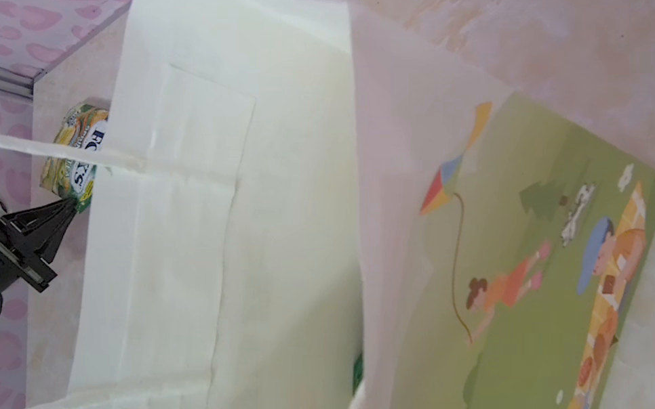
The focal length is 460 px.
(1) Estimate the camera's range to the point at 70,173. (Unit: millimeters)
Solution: 659mm.
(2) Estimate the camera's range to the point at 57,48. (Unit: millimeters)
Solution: 815mm.
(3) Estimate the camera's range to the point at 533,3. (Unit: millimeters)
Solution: 330mm.
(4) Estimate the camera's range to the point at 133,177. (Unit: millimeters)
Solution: 185mm.
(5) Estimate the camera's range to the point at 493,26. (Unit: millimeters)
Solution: 348mm.
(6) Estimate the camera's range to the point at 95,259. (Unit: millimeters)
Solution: 197mm.
